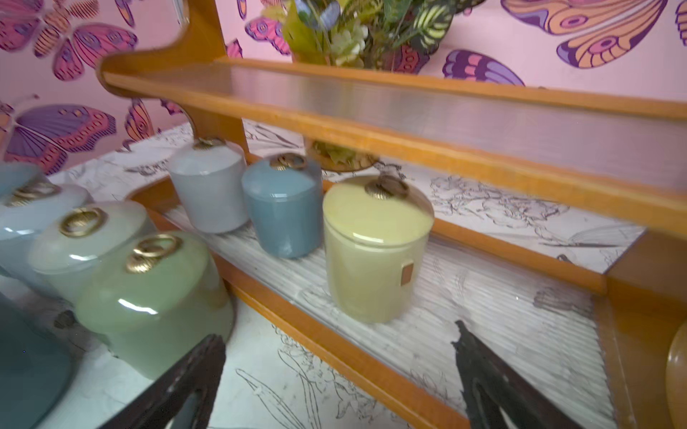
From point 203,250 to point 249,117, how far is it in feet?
0.30

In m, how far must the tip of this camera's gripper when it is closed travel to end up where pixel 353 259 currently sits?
0.07

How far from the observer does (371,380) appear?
0.542 ft

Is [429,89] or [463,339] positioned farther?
[429,89]

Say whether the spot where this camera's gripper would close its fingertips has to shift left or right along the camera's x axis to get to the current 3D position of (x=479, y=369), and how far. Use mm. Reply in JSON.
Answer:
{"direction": "right", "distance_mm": 46}

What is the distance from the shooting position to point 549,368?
18.3 cm

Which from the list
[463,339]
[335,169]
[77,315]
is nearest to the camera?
[463,339]

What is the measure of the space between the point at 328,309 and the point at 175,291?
12.3 centimetres

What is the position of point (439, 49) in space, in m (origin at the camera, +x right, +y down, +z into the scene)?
(0.192, -0.283, 0.451)

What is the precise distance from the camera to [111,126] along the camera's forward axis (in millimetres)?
541

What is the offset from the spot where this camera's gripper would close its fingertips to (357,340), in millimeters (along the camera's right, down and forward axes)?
(16, 50, 105)

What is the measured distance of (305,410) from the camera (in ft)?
0.54

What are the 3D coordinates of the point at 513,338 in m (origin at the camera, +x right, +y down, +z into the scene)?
(0.148, 0.099, 0.202)

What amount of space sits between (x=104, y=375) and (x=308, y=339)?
157 mm

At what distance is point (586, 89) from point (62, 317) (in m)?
0.74

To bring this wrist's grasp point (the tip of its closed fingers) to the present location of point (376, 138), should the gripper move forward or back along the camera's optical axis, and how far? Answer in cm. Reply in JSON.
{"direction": "forward", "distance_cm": 2.1}

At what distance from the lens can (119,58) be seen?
24.9 centimetres

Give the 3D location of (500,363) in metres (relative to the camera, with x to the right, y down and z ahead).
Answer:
(0.050, 0.044, 0.074)

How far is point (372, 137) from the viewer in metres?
0.12

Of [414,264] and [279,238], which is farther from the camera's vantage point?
[279,238]

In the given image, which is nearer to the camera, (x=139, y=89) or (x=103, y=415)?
(x=103, y=415)

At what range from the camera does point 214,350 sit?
0.295 feet

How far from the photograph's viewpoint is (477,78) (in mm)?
450

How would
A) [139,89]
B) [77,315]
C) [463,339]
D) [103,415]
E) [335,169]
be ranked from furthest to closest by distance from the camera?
[335,169] → [139,89] → [103,415] → [77,315] → [463,339]

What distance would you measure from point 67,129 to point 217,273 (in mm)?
566

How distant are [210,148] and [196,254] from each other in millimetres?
123

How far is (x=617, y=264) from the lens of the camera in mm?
209
